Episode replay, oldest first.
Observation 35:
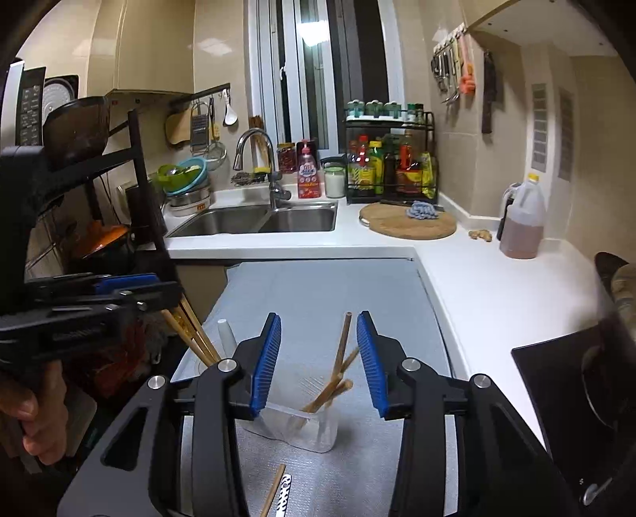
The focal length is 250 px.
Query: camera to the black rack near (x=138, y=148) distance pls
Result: 21.3 inches
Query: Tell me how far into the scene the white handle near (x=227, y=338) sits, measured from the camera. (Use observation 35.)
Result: 9.4 inches
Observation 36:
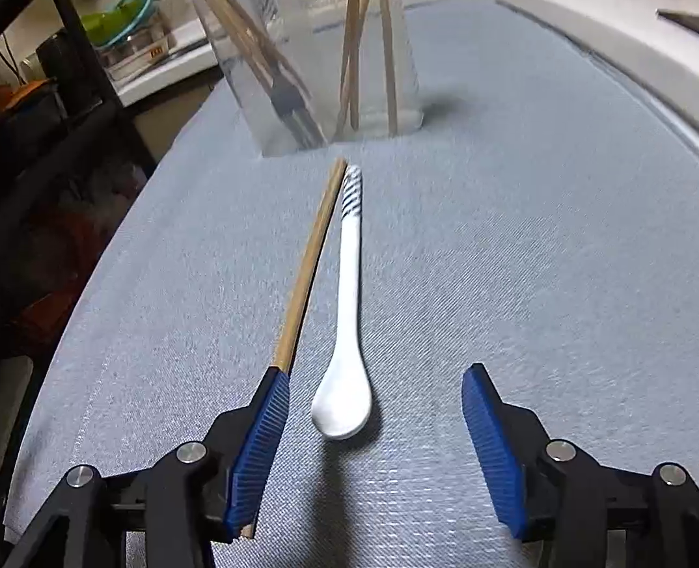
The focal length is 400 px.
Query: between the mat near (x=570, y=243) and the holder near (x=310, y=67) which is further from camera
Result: the holder
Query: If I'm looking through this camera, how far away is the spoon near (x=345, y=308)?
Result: 7.1 inches
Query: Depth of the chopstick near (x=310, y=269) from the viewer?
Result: 8.3 inches
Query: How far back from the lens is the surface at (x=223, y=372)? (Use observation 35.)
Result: 2.9 inches
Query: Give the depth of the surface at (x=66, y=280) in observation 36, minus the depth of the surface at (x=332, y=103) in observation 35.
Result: -15.0 inches
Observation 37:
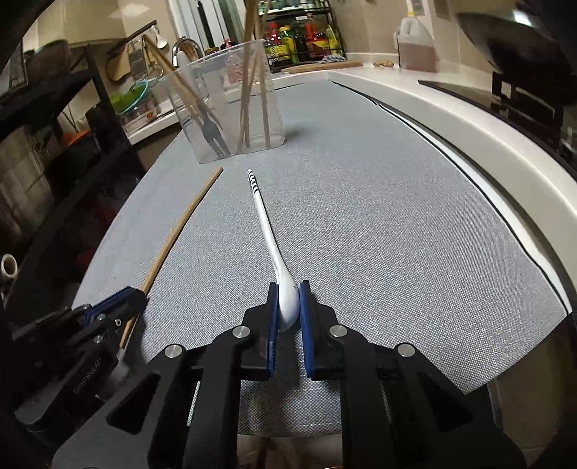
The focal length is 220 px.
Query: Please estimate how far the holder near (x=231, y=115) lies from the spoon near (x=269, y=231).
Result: 7.7 inches
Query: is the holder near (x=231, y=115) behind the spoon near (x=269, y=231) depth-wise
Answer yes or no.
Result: yes
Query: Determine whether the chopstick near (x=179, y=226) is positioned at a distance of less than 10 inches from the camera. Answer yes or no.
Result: yes
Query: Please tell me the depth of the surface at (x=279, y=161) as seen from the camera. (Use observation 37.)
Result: 10.1 inches
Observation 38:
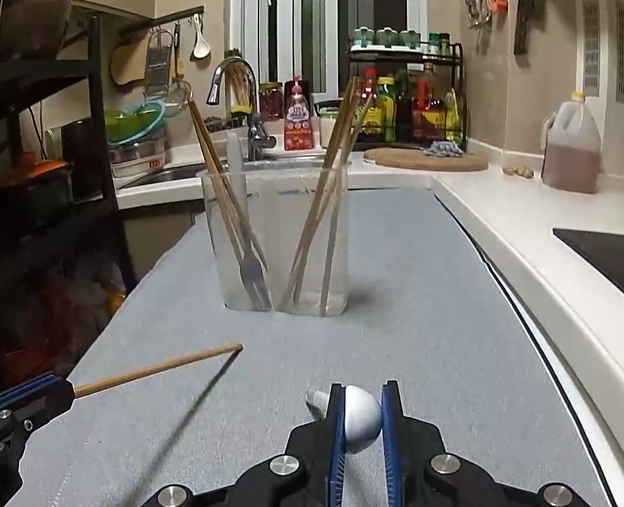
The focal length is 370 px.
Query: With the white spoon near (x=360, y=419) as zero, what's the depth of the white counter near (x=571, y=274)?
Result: 8.2 inches
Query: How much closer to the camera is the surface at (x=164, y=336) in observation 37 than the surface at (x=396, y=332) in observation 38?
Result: 8.5 inches
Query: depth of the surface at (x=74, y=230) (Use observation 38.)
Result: 29.0 inches
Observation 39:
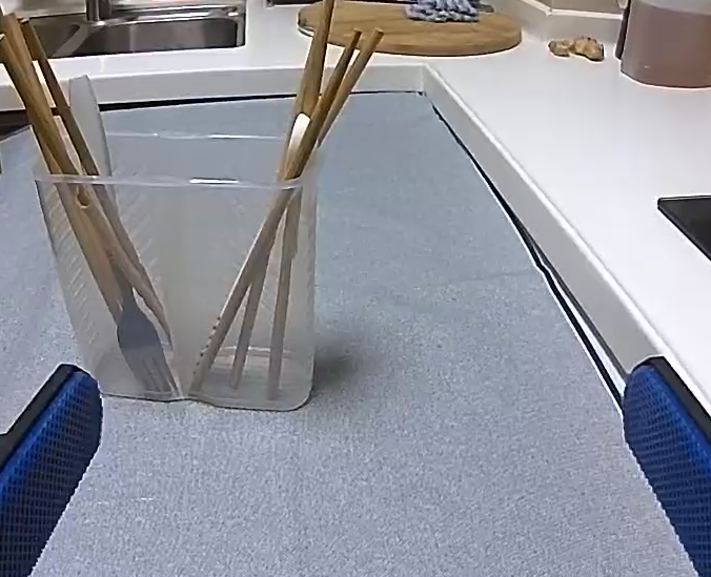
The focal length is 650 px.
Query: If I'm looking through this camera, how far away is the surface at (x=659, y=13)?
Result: 28.7 inches
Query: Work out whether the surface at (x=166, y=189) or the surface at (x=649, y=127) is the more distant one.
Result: the surface at (x=649, y=127)
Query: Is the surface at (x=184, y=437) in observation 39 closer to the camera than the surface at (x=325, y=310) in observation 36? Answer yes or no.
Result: no
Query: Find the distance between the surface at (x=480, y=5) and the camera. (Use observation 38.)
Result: 34.3 inches
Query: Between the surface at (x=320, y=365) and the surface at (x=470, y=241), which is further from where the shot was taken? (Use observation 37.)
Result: the surface at (x=470, y=241)
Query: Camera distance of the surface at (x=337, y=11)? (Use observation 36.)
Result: 8.9 inches
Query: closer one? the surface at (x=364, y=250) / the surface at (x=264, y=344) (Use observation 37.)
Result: the surface at (x=264, y=344)
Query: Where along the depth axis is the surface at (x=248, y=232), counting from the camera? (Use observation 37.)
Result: 7.1 inches
